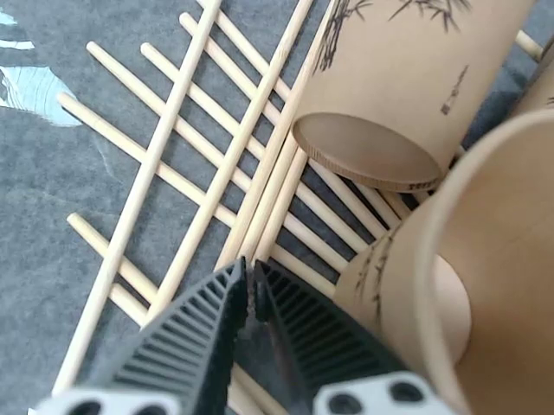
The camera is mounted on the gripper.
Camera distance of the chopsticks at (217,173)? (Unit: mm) roughly 155 mm
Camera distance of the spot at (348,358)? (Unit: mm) roughly 79 mm
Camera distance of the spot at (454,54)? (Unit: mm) roughly 103 mm
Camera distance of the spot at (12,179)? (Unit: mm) roughly 148 mm
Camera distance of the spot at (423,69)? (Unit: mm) roughly 104 mm
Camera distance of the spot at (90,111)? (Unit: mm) roughly 155 mm
